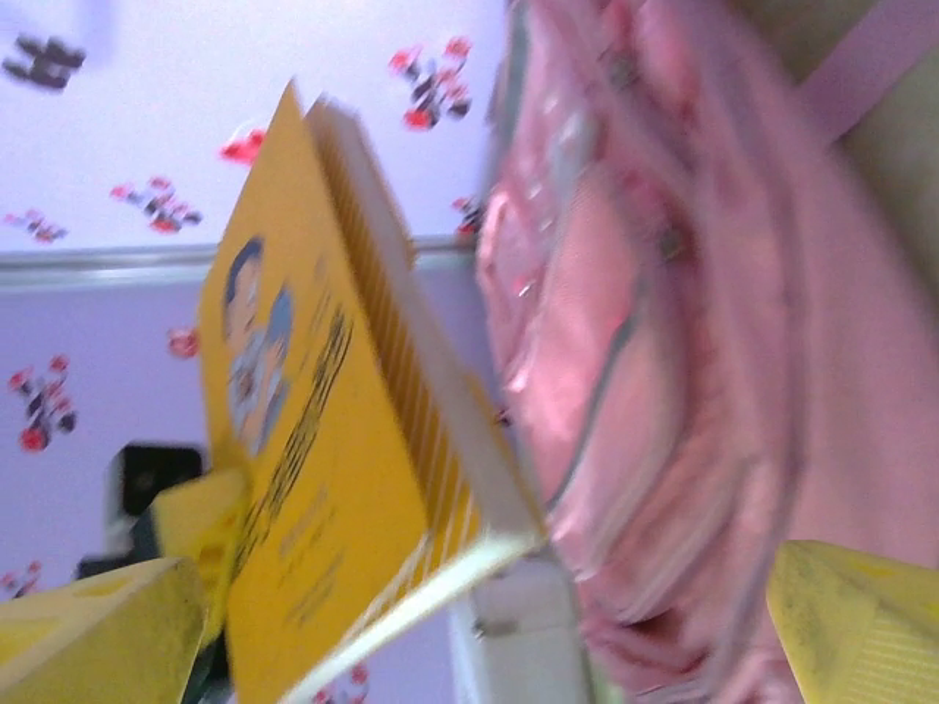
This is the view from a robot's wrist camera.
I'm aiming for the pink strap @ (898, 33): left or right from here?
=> Right
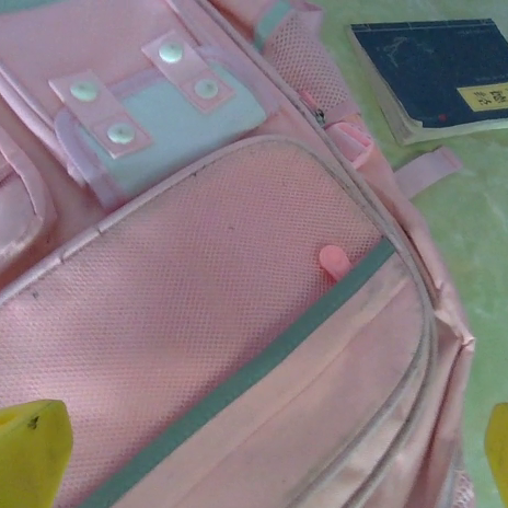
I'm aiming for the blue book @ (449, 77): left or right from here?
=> Right
